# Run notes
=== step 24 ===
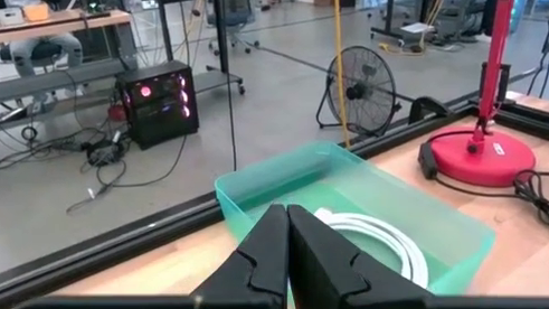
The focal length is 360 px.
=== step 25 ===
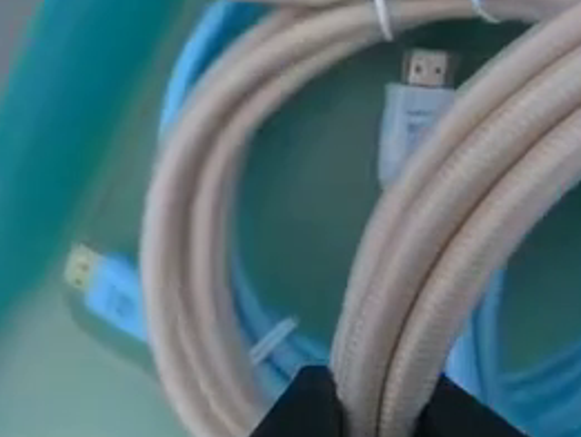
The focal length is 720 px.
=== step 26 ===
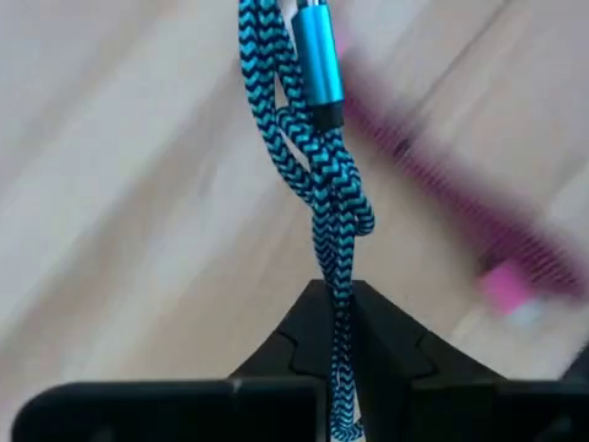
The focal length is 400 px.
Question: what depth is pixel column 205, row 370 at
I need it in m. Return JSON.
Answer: {"estimate_m": 0.15}

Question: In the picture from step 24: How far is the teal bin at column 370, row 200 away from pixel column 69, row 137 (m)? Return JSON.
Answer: {"estimate_m": 2.70}

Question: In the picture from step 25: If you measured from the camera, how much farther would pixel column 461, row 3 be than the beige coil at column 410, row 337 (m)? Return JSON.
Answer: {"estimate_m": 0.06}

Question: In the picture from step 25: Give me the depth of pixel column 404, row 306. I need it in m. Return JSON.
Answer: {"estimate_m": 0.09}

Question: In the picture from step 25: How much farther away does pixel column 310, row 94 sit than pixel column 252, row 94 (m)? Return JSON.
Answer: {"estimate_m": 0.03}

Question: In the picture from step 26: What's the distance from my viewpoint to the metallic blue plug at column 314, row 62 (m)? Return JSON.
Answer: {"estimate_m": 0.08}

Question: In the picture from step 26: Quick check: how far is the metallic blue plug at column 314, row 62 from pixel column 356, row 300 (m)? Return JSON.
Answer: {"estimate_m": 0.05}

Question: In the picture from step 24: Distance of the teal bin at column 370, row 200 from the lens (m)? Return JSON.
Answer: {"estimate_m": 0.48}

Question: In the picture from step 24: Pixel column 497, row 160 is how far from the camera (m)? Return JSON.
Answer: {"estimate_m": 0.55}

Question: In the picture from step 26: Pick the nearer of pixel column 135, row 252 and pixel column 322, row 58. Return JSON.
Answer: {"estimate": "pixel column 322, row 58"}

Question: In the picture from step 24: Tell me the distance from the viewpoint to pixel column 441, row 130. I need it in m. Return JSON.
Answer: {"estimate_m": 0.68}

